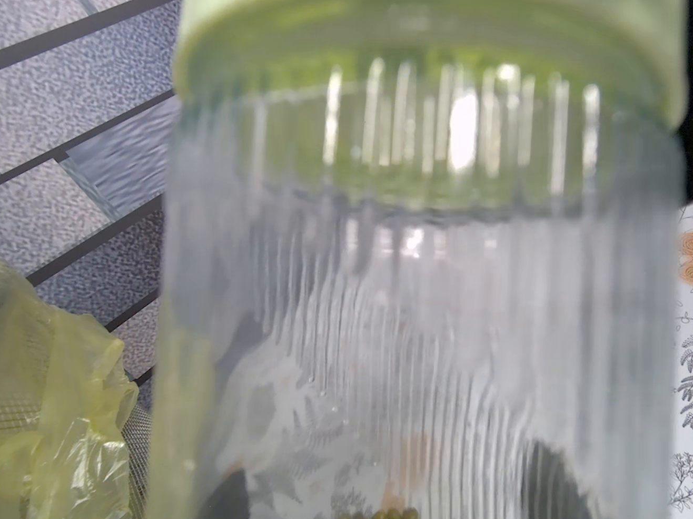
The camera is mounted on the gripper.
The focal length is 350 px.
- nearest pick (the spot at (86,354), the spot at (138,172)): The spot at (86,354).
- distance camera to the spot at (134,112): 462 millimetres.
- the spot at (98,109) camera depth: 444 millimetres.
- camera proximity the spot at (146,134) vs the spot at (67,423): The spot at (67,423).
- measured depth of the spot at (58,288): 466 millimetres.
